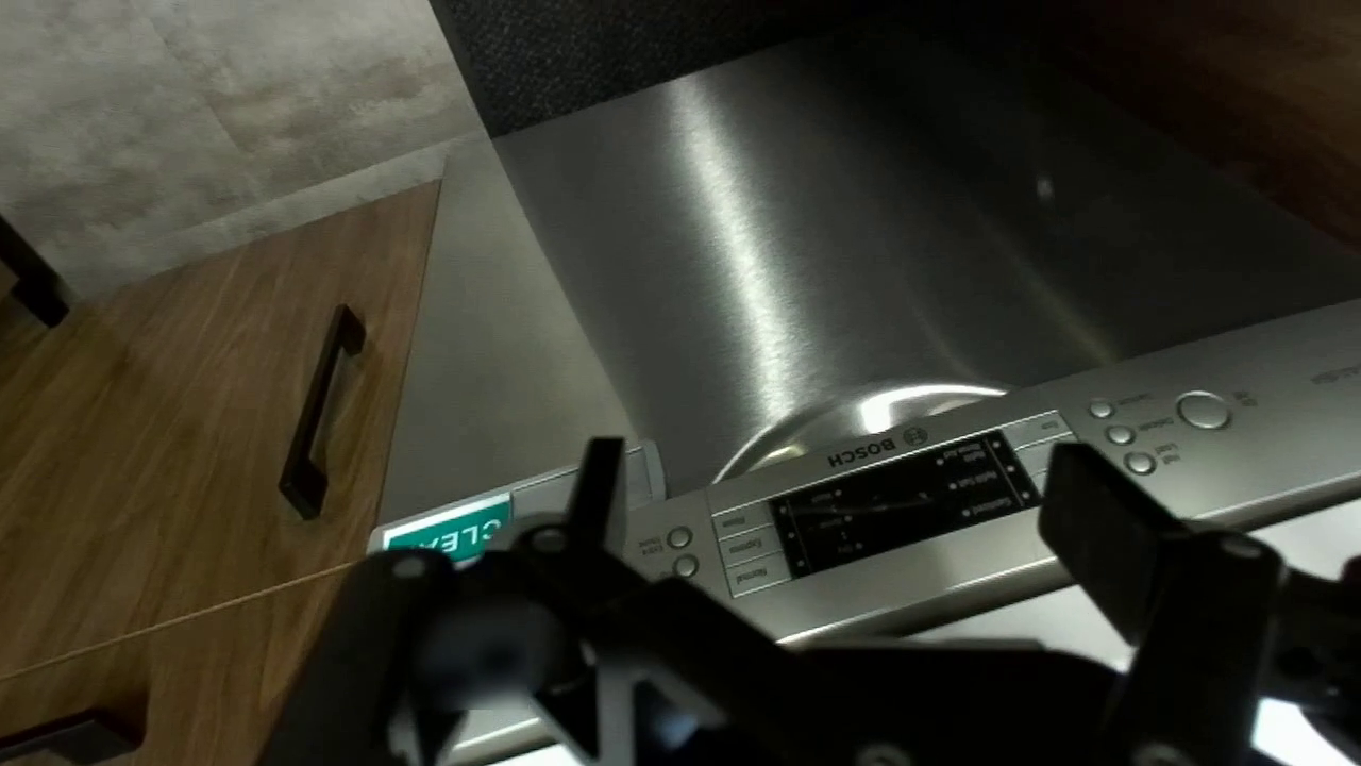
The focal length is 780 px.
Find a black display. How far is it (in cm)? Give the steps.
Position in the image: (903, 506)
Edges: (780, 540), (1020, 466)
Span in pixels = √((1020 − 780)² + (540 − 466)²) = 251 px
Physical span ≈ 12.0 cm
Depth = focal length × physical span / span in pixels = 780 × 12.0 / 251 = 37.3 cm
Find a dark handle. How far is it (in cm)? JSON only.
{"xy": [317, 405], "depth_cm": 57.5}
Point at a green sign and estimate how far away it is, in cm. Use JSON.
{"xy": [451, 529], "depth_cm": 44.8}
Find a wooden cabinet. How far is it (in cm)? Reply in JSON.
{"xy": [224, 425], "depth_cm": 64.4}
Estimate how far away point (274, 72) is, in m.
0.906
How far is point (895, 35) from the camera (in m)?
0.840
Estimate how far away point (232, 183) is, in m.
0.975
